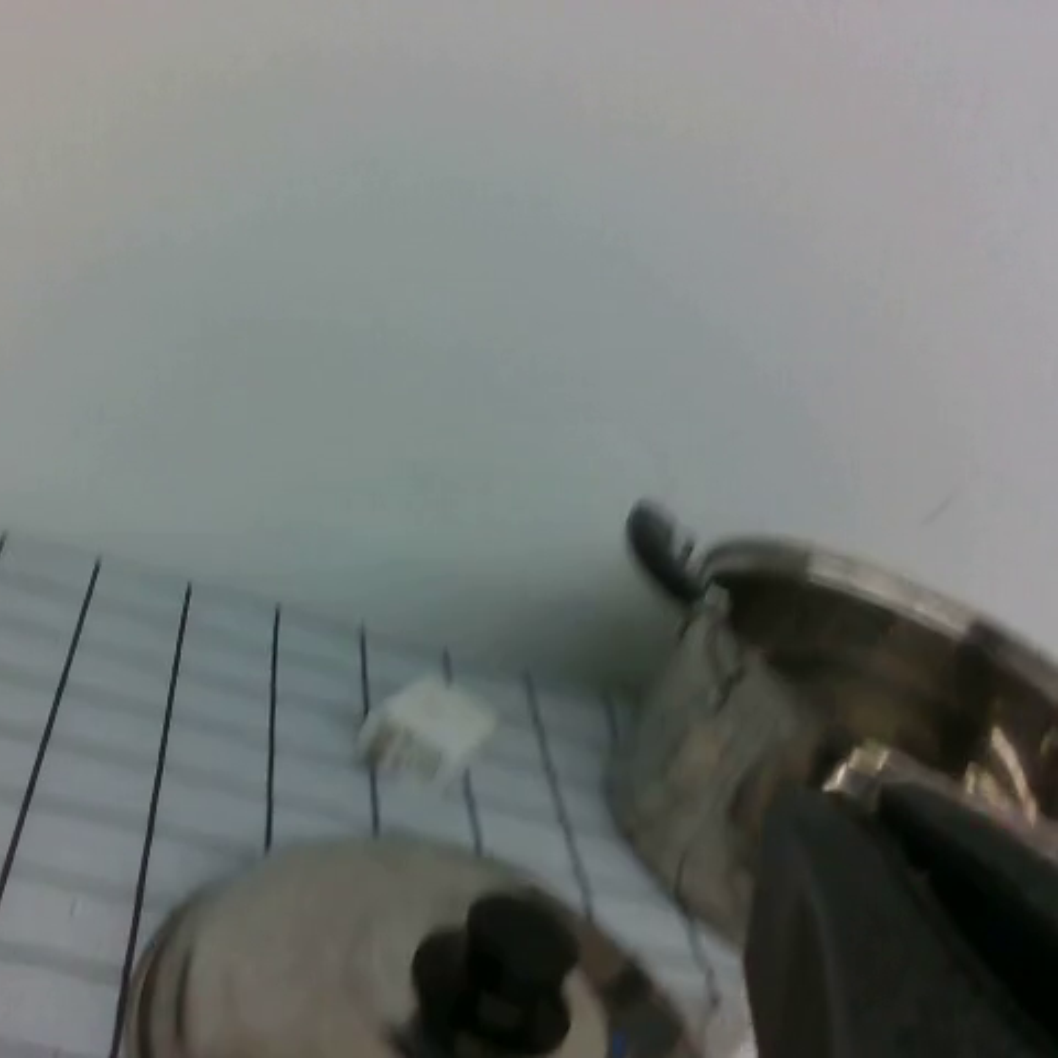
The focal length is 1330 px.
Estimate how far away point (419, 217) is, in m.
0.626
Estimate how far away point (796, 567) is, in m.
0.708
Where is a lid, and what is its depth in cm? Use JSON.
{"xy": [369, 948], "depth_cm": 45.8}
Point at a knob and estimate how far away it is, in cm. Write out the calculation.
Position in the image: (488, 979)
Opposite edges: (412, 971), (564, 977)
Size in pixels = √((564 − 412)² + (977 − 971)²) = 152 px
Actual size ≈ 5.0 cm
Distance from the camera = focal length × actual size / size in pixels = 1330 × 5.0 / 152 = 43.8 cm
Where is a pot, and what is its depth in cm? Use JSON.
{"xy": [816, 655], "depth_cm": 72.7}
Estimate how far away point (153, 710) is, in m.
0.600
